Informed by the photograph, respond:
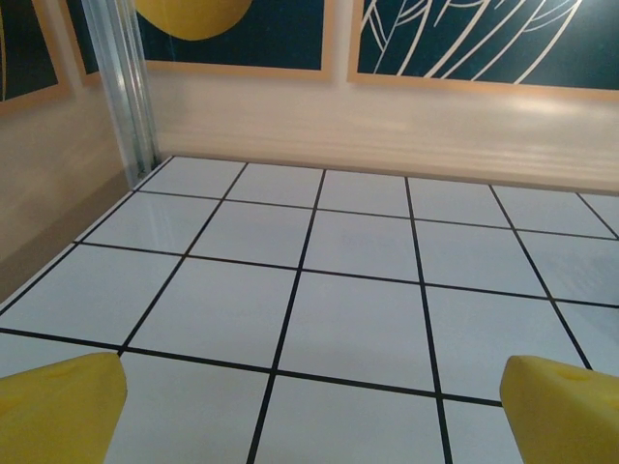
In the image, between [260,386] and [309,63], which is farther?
[309,63]

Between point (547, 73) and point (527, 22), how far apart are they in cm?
6.0

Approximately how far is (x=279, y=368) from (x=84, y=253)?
20.7 cm

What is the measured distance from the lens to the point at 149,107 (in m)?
0.492

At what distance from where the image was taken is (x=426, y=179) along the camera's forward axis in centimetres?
46.6

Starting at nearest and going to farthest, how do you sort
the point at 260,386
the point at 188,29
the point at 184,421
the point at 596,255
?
the point at 184,421, the point at 260,386, the point at 596,255, the point at 188,29

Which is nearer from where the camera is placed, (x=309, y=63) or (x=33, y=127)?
(x=33, y=127)

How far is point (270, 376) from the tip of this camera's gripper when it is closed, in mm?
150

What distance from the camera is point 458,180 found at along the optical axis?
47.5cm

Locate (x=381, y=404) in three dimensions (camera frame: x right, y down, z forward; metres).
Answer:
(0.043, 0.098, 0.219)

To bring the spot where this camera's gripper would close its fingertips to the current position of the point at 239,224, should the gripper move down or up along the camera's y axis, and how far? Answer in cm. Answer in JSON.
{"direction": "up", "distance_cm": 4.3}

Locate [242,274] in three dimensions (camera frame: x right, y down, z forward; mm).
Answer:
(-53, 32, 311)

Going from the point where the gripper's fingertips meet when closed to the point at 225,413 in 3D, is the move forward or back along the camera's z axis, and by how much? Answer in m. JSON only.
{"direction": "forward", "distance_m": 0.118}

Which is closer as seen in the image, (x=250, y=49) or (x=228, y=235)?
(x=228, y=235)

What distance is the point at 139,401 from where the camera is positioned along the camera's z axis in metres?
0.216

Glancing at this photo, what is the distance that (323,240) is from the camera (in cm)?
35.4

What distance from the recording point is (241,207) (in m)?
0.399

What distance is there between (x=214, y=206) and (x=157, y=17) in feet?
0.775

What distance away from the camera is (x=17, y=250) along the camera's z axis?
0.341m

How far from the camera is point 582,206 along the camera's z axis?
0.424 m

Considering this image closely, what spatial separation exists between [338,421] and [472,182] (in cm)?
36.1

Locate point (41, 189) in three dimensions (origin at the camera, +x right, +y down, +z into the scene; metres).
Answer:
(-0.256, -0.043, 0.364)

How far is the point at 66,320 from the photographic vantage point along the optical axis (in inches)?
10.41

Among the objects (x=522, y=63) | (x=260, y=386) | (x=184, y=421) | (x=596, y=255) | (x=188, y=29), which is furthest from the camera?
(x=188, y=29)

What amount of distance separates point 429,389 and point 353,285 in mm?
99

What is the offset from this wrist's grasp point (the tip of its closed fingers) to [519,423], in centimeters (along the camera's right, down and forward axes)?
(4.7, 0.9, -0.7)

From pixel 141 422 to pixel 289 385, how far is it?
8.3 cm
